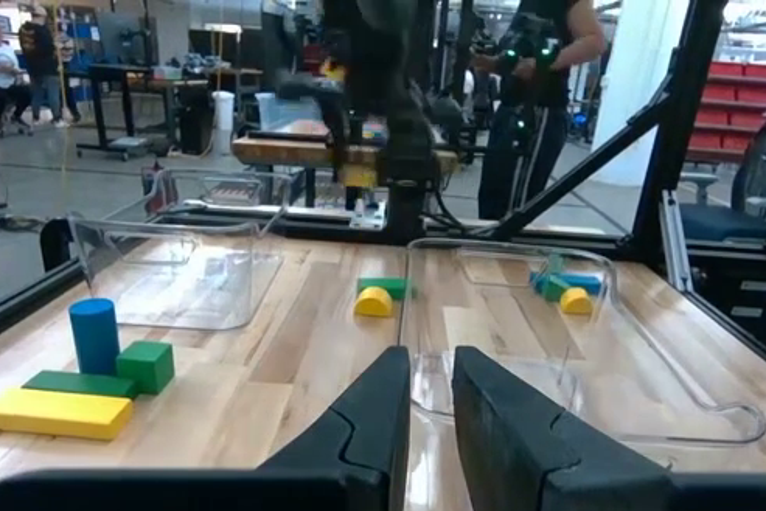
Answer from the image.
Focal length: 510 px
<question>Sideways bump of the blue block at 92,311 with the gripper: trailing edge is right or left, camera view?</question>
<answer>Right.</answer>
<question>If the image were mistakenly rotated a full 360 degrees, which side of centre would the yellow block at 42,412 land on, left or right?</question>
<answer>Left.</answer>
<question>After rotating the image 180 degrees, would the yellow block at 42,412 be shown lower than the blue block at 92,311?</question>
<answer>No.</answer>
